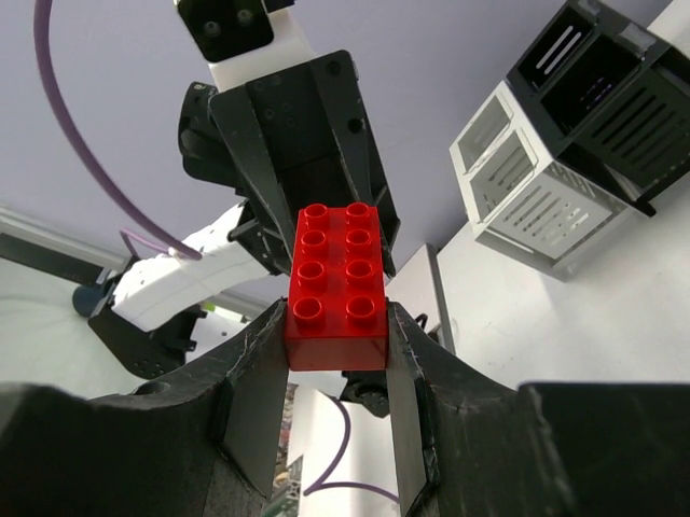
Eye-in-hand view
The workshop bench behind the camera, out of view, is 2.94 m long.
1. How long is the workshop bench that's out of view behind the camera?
The workshop bench is 2.94 m long.
2. The white slatted box at column 539, row 183 nearer to the lens than the red lego at column 335, row 280? Return a boolean.
False
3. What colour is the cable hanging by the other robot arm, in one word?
Purple
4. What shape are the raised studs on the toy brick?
Round, like short cylinders
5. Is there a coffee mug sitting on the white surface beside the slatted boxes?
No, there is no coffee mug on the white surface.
6. The spot at column 139, row 177 and the spot at column 125, row 306: which one is nearer to the camera? Use a full sentence.
Of the spot at column 139, row 177 and the spot at column 125, row 306, the shallower in depth is the spot at column 125, row 306.
